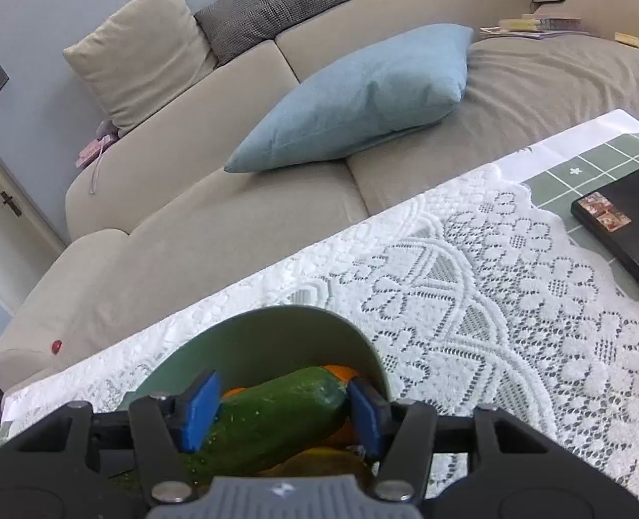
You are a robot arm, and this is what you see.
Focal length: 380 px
1. Farther one, the spot at pixel column 550, row 467 or the spot at pixel column 501, row 193?
1. the spot at pixel column 501, row 193
2. the spot at pixel column 550, row 467
1
2. Estimate the distance between the camera and the spot at pixel column 561, row 356.
1. 3.5 inches
2. 16.5 inches
3. 7.6 inches
4. 1.6 inches
3
3. Estimate the distance that separates the spot at pixel column 501, row 193 and the spot at pixel column 550, row 467.
1. 13.4 inches
2. 22.5 inches
3. 8.0 inches
4. 37.7 inches
1
4. is the camera less than 20 inches away from the spot at pixel column 141, row 263
1. No
2. Yes
1
5. Estimate the camera's range to the spot at pixel column 292, row 30.
1. 20.8 inches
2. 39.3 inches
3. 74.3 inches
4. 140.4 inches
2
